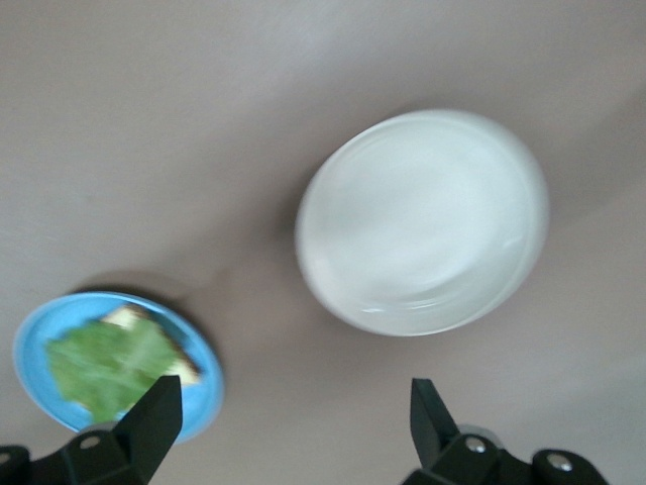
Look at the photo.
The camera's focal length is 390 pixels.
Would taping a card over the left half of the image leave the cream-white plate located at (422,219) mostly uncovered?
yes

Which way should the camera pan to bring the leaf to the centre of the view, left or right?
left

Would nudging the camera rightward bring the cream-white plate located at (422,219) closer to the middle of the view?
yes

